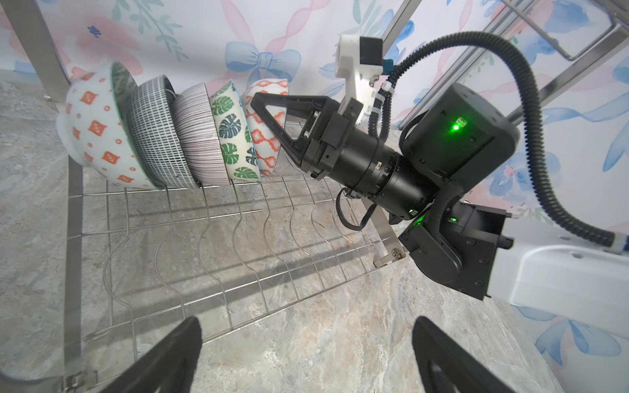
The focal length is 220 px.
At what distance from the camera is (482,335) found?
0.42m

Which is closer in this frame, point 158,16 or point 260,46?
point 158,16

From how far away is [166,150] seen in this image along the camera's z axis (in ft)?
0.67

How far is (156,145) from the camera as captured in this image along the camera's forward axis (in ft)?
0.66

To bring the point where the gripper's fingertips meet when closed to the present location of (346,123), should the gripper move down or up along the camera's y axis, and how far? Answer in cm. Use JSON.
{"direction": "up", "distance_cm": 11.5}

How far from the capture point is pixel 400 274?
40.3 cm

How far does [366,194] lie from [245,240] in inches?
6.98

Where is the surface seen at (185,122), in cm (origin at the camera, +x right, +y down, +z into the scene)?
(-12.1, -7.2, 21.6)

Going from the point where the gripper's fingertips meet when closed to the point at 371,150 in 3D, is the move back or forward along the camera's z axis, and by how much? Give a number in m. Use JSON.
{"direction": "forward", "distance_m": 0.127}

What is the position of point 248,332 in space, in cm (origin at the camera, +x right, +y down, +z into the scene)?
(-7.1, 14.4, 25.9)

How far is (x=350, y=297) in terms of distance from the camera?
33.7 cm

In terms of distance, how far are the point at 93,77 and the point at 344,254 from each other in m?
0.35

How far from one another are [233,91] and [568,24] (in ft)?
2.23

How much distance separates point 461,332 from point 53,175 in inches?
25.17

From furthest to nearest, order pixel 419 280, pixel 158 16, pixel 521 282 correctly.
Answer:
pixel 419 280, pixel 158 16, pixel 521 282

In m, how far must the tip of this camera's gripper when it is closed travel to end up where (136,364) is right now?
0.06

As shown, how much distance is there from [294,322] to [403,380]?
179mm

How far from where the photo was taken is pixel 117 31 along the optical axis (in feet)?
1.01

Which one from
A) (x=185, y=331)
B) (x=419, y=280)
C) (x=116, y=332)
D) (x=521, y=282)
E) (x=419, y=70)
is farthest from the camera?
(x=419, y=70)

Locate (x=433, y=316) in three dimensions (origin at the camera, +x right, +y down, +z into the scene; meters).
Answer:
(0.219, 0.190, 0.389)

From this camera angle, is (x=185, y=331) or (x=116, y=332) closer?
(x=185, y=331)

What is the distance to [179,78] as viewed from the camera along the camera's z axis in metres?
0.39

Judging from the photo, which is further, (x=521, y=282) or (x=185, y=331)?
(x=521, y=282)

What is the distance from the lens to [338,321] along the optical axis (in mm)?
310

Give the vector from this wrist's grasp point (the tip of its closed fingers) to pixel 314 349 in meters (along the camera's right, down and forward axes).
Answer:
(0.007, 0.125, 0.186)

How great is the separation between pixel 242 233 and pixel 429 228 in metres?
0.23

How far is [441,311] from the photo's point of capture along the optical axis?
1.317 ft
